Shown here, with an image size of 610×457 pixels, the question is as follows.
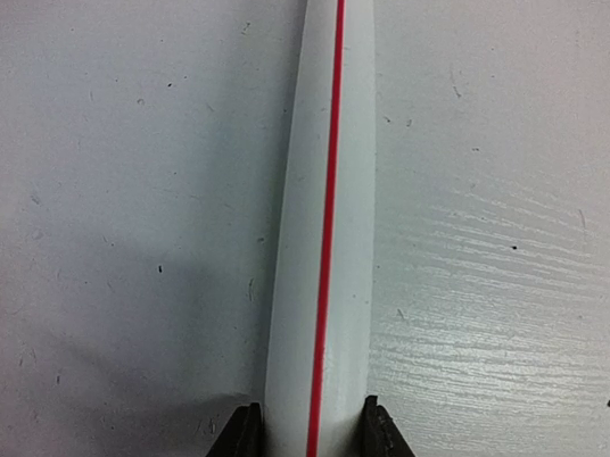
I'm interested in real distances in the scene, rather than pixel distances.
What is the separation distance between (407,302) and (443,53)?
0.325 feet

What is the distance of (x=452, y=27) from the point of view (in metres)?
0.142

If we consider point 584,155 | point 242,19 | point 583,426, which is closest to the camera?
point 583,426

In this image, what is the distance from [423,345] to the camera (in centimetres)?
10.5

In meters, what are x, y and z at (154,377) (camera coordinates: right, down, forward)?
(-0.045, 0.044, 0.103)

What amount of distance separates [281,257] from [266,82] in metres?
0.065

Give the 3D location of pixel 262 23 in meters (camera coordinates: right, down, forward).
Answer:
(-0.018, -0.084, 0.144)

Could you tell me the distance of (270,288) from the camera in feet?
0.365

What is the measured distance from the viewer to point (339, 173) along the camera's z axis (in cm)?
11.7

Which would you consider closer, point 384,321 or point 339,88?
point 384,321

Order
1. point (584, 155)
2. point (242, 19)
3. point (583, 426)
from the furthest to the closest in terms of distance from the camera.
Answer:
point (242, 19), point (584, 155), point (583, 426)

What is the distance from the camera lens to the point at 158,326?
108mm

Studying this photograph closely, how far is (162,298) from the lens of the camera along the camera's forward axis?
11.1cm

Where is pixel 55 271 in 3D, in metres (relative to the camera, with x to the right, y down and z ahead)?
(-0.086, 0.015, 0.114)

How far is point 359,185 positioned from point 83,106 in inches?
4.46

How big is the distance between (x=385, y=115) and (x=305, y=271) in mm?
62

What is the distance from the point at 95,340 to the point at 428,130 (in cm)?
13.0

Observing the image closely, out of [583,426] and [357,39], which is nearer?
[583,426]

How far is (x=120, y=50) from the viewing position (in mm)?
142

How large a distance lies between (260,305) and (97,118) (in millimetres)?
96

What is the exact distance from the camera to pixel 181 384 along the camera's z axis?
10.3 centimetres

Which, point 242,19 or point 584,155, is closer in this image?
point 584,155

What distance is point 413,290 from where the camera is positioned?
110 mm
